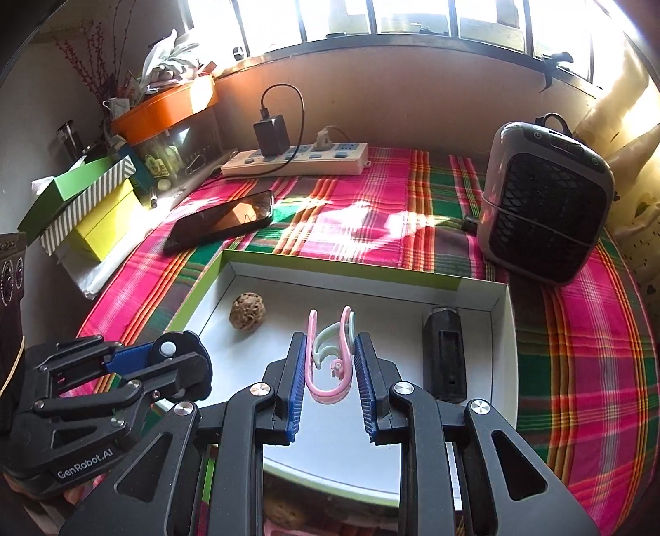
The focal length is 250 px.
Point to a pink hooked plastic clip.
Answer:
(326,392)

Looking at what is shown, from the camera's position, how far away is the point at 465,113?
1.056 ft

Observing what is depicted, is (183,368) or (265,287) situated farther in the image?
(265,287)

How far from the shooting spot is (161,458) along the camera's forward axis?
0.151ft

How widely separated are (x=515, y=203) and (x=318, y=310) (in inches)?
7.10

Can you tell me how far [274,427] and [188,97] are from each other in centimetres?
56.5

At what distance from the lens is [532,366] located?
0.137m

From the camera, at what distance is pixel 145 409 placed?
84mm

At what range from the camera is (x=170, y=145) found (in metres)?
0.403

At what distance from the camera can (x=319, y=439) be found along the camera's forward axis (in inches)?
5.38

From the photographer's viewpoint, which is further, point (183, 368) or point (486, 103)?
point (486, 103)

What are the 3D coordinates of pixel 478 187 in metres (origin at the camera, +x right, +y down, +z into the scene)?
(0.211, -0.125, 0.296)

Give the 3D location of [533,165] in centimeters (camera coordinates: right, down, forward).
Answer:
(14.6, -7.9, 12.3)

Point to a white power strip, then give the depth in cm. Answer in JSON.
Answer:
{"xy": [297, 163], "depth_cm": 35.7}

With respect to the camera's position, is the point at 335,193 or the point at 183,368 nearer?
the point at 183,368

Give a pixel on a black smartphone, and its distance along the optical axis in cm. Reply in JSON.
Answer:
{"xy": [221, 226], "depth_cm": 29.1}

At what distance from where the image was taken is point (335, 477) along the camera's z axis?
4.68 inches

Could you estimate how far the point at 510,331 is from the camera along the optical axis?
5.17 inches

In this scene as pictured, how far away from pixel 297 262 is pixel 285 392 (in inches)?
5.25

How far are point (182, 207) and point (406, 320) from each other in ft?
1.328

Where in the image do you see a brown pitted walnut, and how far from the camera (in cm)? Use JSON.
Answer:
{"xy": [248, 316], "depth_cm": 18.2}

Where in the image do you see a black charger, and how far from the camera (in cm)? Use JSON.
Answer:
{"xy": [270, 134], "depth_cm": 35.3}

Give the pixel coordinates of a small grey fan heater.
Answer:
(545, 198)
